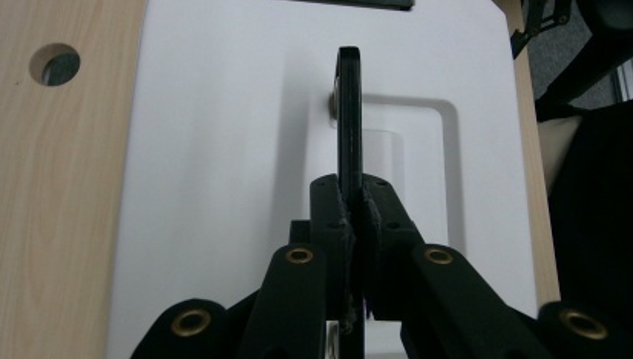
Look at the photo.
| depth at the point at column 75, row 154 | 13 in |
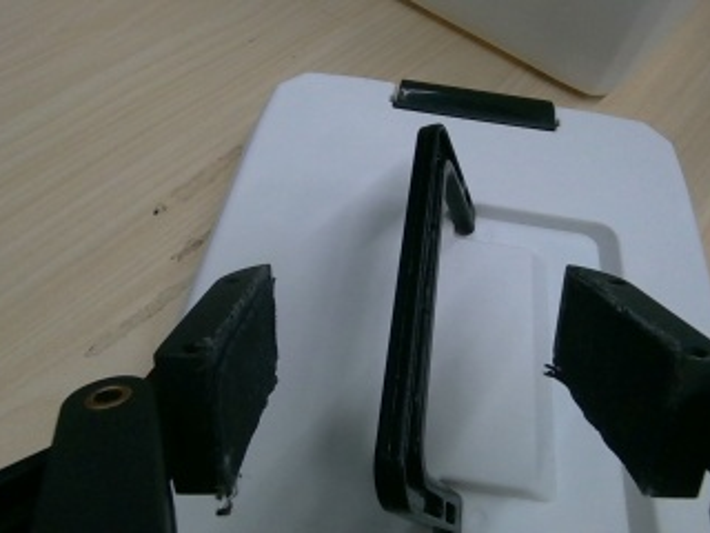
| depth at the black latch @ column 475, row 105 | 8 in |
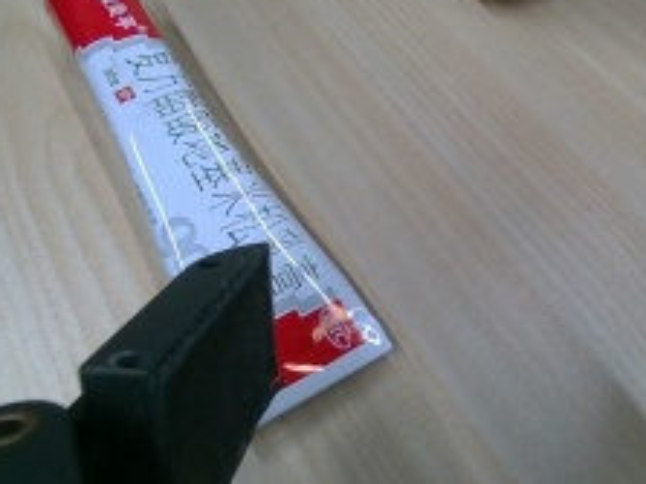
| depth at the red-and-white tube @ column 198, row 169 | 5 in |
